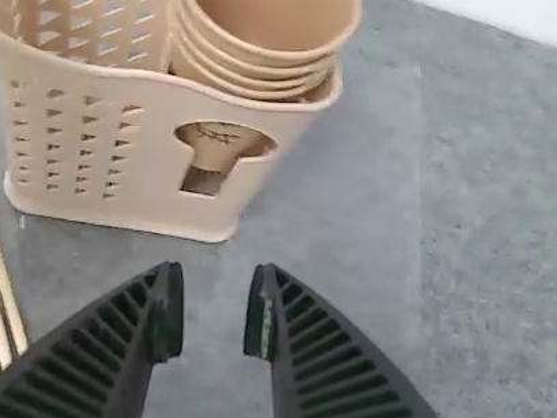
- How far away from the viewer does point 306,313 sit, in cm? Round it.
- roughly 11 cm
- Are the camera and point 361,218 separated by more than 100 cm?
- no
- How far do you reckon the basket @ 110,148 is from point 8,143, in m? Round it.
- roughly 0.05 m
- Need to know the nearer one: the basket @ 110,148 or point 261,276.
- point 261,276
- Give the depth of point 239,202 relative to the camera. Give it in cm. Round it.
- roughly 35 cm
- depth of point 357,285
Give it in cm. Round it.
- roughly 41 cm
